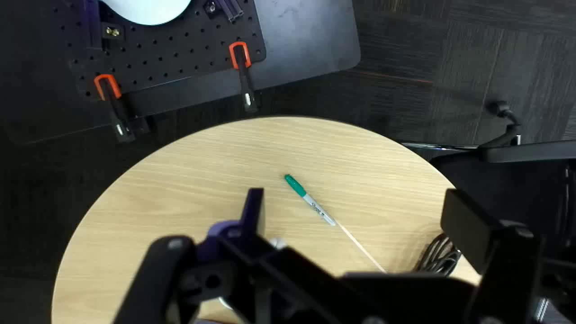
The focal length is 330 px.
| the point at (537, 15) vs the point at (187, 225) nearer | The point at (187, 225). |
| camera-to-point at (308, 14) distance | 0.5m. |
| the point at (363, 61) depth from viewpoint | 1.4m. |
| depth excess of the point at (58, 202) over the point at (4, 15) | 0.8m. |
| the point at (546, 52) z-depth | 1.4m. |
